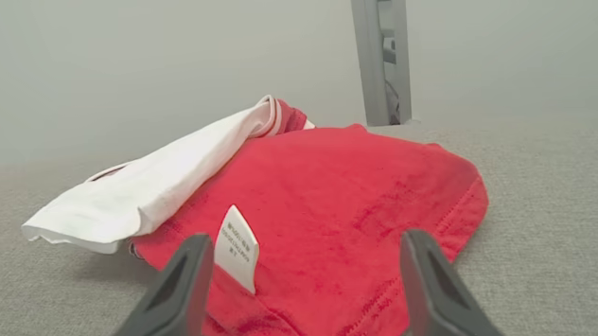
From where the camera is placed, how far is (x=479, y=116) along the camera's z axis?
27.21 inches

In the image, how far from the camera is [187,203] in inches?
8.96

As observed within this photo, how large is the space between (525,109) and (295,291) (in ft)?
1.942

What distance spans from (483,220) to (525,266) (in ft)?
0.141

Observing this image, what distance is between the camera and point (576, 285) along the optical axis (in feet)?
0.683

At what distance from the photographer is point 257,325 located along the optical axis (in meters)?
0.187

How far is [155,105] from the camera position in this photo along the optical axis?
790mm

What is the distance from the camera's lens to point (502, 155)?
32.9cm

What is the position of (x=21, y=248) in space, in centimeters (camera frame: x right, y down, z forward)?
(-20.2, 5.9, 33.4)

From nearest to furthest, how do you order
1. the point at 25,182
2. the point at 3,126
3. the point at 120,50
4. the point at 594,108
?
the point at 25,182, the point at 594,108, the point at 120,50, the point at 3,126

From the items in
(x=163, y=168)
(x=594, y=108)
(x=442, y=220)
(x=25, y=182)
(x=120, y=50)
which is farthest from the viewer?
(x=120, y=50)

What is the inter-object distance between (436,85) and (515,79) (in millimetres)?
105

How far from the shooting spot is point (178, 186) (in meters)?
0.226

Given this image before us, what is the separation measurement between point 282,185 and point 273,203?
0.012m

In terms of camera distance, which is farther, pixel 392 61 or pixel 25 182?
pixel 392 61

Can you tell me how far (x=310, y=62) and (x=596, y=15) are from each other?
0.373 m

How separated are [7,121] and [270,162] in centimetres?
82.0

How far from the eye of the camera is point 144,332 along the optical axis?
0.245ft

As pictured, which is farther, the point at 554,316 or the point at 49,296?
the point at 49,296

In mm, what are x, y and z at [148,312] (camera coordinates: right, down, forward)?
(-27, 25, 80)

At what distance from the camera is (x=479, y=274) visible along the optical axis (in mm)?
226

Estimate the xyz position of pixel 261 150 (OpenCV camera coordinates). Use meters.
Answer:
(-0.021, -0.009, 0.257)
